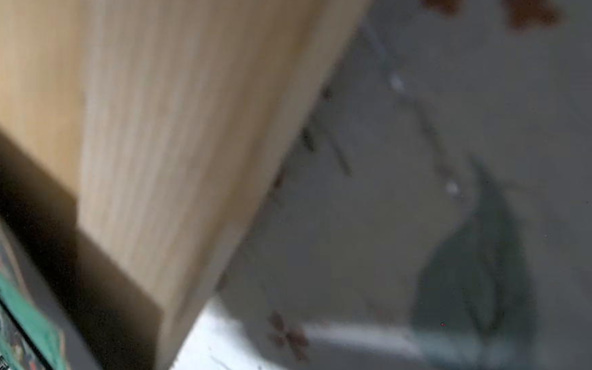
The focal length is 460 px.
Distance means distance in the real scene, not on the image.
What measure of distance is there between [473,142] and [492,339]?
2.7 centimetres

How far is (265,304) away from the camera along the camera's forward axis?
9.5 cm

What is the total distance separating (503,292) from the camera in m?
0.063

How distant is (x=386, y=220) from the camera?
0.067 meters

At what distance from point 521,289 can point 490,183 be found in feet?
0.043

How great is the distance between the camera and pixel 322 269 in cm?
8.0

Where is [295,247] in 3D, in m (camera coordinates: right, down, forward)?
(-0.001, 0.010, 0.081)

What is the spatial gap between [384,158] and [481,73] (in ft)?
0.050

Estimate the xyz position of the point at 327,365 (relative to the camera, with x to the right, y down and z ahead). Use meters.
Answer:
(0.005, 0.031, 0.093)

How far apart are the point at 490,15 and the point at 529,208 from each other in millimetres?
20

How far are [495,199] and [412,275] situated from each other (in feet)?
0.057

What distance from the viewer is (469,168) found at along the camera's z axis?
0.186ft

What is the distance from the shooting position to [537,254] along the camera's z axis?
0.058 meters

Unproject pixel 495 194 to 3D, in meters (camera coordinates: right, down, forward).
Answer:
(0.021, 0.001, 0.057)

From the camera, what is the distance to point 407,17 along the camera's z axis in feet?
0.168

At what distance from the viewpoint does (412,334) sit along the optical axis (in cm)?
7.5

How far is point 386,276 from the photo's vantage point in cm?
7.3
